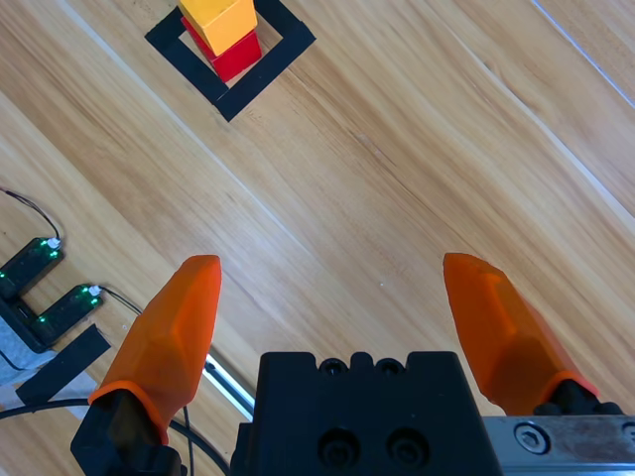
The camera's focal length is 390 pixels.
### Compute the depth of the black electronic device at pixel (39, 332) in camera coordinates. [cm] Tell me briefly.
Around 31.2 cm.

